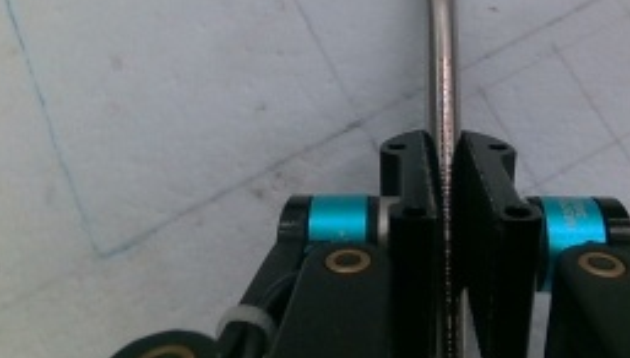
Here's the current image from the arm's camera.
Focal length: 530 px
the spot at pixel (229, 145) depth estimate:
5.0 inches
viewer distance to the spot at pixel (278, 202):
4.7 inches
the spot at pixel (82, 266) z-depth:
5.0 inches
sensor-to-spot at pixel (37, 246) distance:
5.1 inches
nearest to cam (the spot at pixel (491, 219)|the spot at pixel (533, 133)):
the spot at pixel (491, 219)
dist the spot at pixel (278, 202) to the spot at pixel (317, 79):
1.2 inches
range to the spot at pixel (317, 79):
4.9 inches
